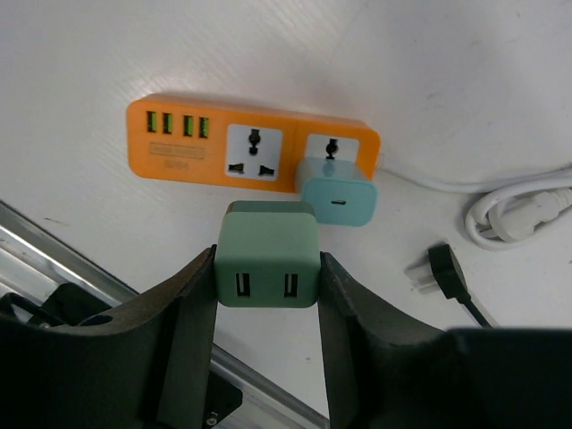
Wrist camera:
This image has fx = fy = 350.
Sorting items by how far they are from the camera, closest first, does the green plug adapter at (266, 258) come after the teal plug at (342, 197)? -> no
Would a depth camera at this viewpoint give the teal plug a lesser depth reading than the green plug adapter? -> no
